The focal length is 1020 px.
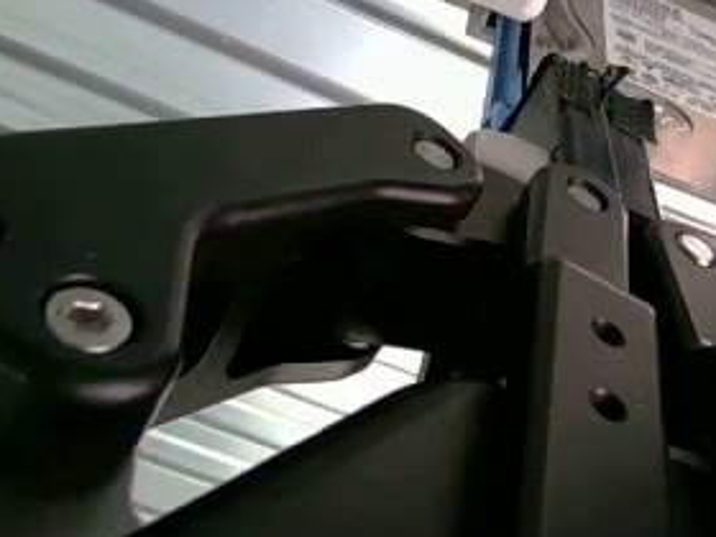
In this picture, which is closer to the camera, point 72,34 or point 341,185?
point 341,185

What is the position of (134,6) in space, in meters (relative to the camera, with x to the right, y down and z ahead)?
(-0.082, -0.098, 0.388)

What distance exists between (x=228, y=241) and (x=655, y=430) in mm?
41

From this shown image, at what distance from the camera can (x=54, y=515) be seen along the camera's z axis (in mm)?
73

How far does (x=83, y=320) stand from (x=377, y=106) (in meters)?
0.05

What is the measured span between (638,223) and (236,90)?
0.29m

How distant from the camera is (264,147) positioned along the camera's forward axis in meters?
0.10

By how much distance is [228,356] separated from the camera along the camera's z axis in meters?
0.10

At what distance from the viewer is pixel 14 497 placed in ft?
0.24

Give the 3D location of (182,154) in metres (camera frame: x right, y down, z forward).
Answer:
(-0.016, -0.011, 0.096)

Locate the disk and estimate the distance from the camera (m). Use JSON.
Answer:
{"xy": [712, 75], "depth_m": 0.280}

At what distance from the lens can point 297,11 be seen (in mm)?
377

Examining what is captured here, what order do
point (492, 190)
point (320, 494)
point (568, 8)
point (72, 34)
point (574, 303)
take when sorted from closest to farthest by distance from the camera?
point (320, 494), point (574, 303), point (492, 190), point (568, 8), point (72, 34)

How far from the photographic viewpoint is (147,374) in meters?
0.07

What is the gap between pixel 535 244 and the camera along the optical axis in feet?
0.38

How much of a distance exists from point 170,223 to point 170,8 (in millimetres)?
318

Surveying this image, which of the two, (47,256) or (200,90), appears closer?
(47,256)

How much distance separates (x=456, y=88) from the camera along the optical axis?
384 millimetres
